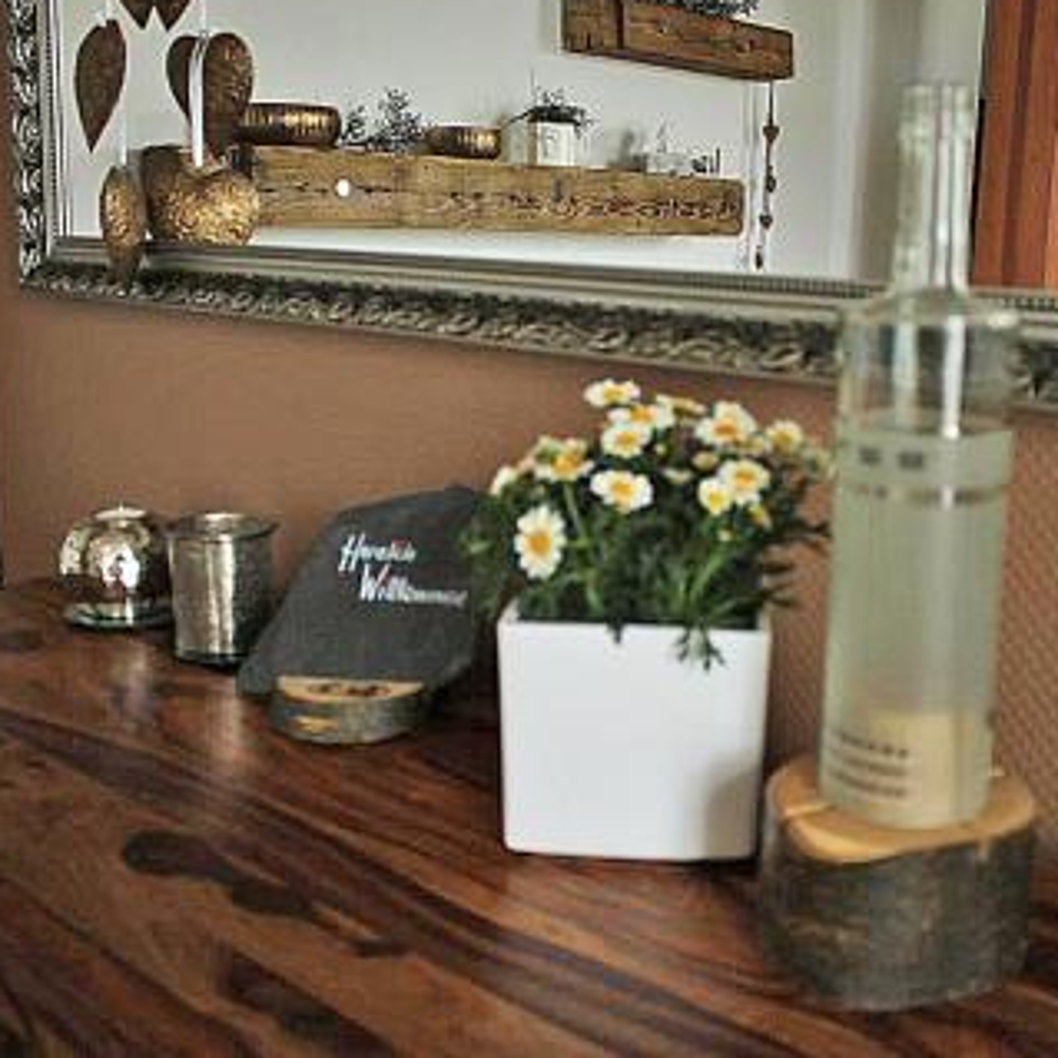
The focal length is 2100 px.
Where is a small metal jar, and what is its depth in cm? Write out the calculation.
Location: (220, 585)
Edge pixels: (213, 664), (227, 515)
Apparent size = sqrt((227 - 213)^2 + (664 - 515)^2) = 150 px
True size ≈ 8.8 cm
Depth = focal length * true size / apparent size = 2100 * 8.8 / 150 = 123.2 cm
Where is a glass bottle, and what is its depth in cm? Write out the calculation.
Location: (920, 505)
Edge pixels: (900, 824), (940, 87)
Apparent size = sqrt((940 - 900)^2 + (824 - 87)^2) = 738 px
True size ≈ 29.8 cm
Depth = focal length * true size / apparent size = 2100 * 29.8 / 738 = 84.8 cm
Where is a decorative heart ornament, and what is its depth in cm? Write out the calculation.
Location: (101, 77)
Edge pixels: (91, 147), (107, 21)
Apparent size = sqrt((107 - 91)^2 + (147 - 21)^2) = 127 px
True size ≈ 8.9 cm
Depth = focal length * true size / apparent size = 2100 * 8.9 / 127 = 147.2 cm
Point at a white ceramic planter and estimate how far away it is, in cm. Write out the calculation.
Location: (628, 741)
Edge pixels: (502, 714), (761, 771)
Apparent size = sqrt((761 - 502)^2 + (771 - 714)^2) = 265 px
True size ≈ 12.1 cm
Depth = focal length * true size / apparent size = 2100 * 12.1 / 265 = 95.9 cm
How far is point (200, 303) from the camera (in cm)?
139.3
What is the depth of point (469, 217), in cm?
121.0
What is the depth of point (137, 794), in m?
1.045
